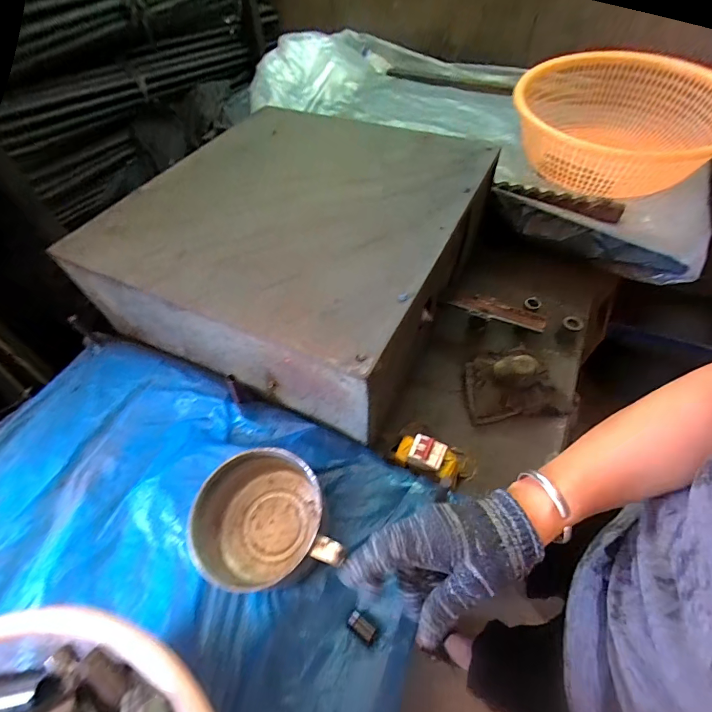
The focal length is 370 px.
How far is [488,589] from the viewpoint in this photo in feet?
0.909

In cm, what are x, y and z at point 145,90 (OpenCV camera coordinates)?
(-51.4, -64.8, 90.7)

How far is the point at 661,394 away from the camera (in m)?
0.333

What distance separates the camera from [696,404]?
0.306 m

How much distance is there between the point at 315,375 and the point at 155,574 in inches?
11.93

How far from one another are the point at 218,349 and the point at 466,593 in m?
0.420

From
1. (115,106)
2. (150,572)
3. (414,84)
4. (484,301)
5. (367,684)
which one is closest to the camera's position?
(367,684)

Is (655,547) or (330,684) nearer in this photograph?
(655,547)

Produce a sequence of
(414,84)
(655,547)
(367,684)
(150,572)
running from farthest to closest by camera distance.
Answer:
(414,84) → (150,572) → (367,684) → (655,547)

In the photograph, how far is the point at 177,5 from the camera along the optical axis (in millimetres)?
886

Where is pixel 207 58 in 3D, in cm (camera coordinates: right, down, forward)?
(-40.0, -79.9, 99.9)

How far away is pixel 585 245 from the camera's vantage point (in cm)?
75.5

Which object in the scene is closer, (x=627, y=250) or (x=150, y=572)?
(x=150, y=572)

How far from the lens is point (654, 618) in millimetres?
243

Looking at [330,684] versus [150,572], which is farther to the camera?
[150,572]

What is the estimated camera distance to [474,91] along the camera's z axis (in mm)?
1024

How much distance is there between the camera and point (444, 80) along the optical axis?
1047 mm

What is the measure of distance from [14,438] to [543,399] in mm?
798

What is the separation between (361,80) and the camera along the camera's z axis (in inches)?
39.68

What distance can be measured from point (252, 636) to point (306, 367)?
11.75 inches

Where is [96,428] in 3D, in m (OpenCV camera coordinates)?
(-0.386, 0.109, 0.553)

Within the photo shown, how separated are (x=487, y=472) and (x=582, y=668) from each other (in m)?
0.245

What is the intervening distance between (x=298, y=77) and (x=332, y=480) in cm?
104.6
